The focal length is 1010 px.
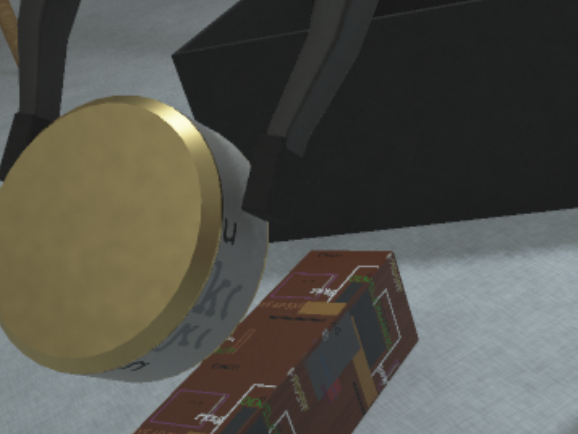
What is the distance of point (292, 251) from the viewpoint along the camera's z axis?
822 mm

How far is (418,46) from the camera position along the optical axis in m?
0.72

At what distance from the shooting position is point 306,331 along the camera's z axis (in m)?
0.57

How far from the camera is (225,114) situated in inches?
31.62

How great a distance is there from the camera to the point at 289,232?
2.751 ft

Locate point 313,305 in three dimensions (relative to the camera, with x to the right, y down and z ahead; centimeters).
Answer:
(1.4, 5.1, 59.1)

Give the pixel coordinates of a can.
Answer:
(123, 243)

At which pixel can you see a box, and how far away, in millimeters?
(256, 425), 513 millimeters

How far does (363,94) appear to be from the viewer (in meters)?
0.76

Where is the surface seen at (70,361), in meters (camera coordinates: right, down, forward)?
(-0.061, 0.041, 0.300)

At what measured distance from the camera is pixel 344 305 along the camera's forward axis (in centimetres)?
58.0

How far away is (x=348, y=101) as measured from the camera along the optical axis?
2.501ft
